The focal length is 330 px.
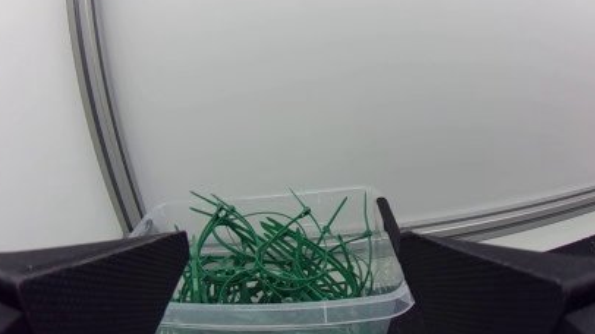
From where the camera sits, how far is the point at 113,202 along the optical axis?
494 mm

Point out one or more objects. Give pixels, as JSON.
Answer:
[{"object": "transparent bin", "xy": [279, 312]}]

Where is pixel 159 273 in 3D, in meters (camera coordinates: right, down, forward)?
(-0.043, 0.033, 0.093)

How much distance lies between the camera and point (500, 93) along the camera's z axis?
17.96 inches

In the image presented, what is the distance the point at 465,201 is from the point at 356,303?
406mm

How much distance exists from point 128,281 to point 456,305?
0.089 meters

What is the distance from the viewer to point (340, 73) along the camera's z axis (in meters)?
0.455

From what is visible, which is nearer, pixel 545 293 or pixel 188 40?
pixel 545 293

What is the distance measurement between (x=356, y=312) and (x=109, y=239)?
43.0 cm

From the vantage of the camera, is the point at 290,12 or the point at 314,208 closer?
the point at 314,208

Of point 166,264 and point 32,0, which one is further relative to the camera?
point 32,0

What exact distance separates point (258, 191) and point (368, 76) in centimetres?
24.6

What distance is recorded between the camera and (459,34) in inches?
16.66

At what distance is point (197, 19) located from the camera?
0.424 m

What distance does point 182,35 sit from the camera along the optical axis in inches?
17.08

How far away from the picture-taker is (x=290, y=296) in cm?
30.4

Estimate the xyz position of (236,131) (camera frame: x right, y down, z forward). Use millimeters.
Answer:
(-91, -54, 491)

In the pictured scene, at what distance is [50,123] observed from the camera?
355 millimetres
